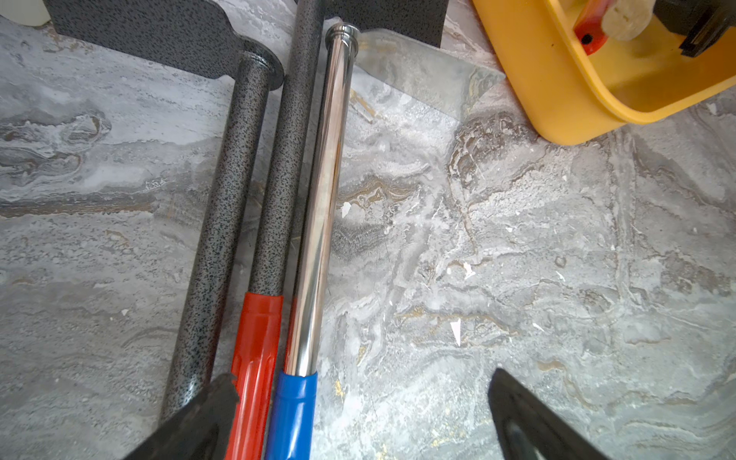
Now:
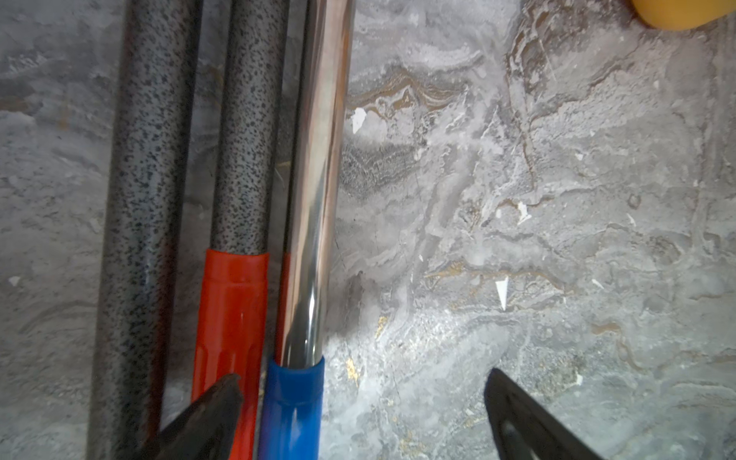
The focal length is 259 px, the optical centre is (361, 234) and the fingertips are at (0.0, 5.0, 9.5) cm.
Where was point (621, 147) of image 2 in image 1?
[542, 222]
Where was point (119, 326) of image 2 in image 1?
[192, 338]
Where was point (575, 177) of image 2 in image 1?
[508, 244]
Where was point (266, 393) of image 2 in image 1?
[276, 395]
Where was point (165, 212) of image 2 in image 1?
[225, 269]
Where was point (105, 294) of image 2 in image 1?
[187, 317]
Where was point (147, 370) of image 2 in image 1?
[203, 369]
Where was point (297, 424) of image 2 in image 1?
[298, 418]
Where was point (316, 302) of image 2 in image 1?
[313, 329]
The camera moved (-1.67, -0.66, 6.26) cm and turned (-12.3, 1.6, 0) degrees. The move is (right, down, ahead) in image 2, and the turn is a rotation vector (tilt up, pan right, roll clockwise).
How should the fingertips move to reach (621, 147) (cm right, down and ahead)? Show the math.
In image 1: (542, 222)
Lens distortion: small
Without the rotation = (542, 222) rotated by (12.3, -1.6, 0) degrees = (537, 166)
Disparity in x = 537 - 621 = -84 px
Pixels from centre = 537 - 361 = 176 px
Depth = (focal length · move right - pixels from centre · move ahead) / disparity = (259 · (-1.67) - 176 · 6.26) / (-84) = (-432.53 - 1101.76) / (-84) = -1534.29 / (-84) = 18.3 cm
Right of the camera ≈ 18.4 cm
Down from the camera ≈ -5.8 cm
From the fingertips = (right, down, depth) - fingertips = (18.4, -5.8, 18.3) - (0.0, 5.0, 9.5) = (18.4, -10.8, 8.8) cm
Would the fingertips close on that exact spot? no
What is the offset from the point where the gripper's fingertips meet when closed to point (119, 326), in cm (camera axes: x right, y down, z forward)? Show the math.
In image 1: (192, 338)
Lens distortion: small
Without the rotation = (192, 338) rotated by (12.3, -1.6, 0) degrees = (192, 279)
Disparity in x = 192 - 119 = 73 px
Pixels from centre = 192 - 361 = -169 px
Depth = (focal length · move right - pixels from centre · move ahead) / disparity = (259 · (-1.67) - (-169) · 6.26) / 73 = (-432.53 - (-1057.94)) / 73 = 625.41 / 73 = 8.6 cm
Right of the camera ≈ -8.1 cm
Down from the camera ≈ 2.8 cm
From the fingertips = (right, down, depth) - fingertips = (-8.1, 2.8, 8.6) - (0.0, 5.0, 9.5) = (-8.1, -2.2, -0.9) cm
Would the fingertips close on that exact spot? no
